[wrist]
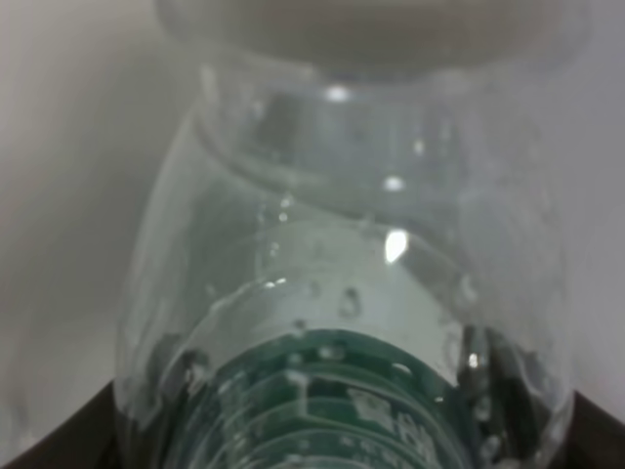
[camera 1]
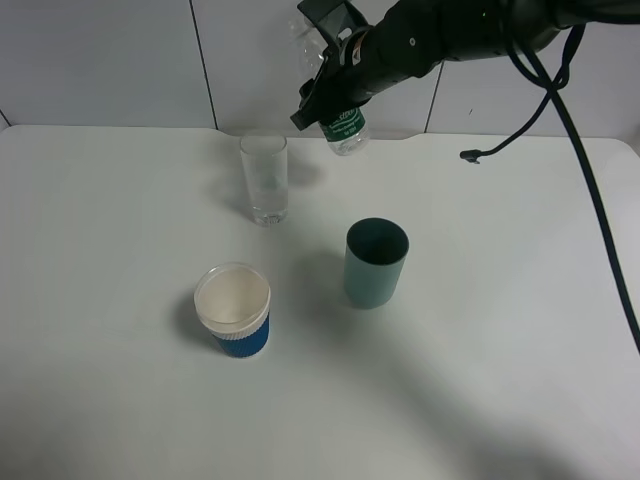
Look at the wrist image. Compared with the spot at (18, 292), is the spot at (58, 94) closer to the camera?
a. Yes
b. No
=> b
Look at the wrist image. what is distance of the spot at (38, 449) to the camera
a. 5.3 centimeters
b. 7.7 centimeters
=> b
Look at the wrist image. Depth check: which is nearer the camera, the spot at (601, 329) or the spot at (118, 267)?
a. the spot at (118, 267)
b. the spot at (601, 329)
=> a
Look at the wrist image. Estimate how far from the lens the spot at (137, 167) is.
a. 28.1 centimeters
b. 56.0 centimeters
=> a
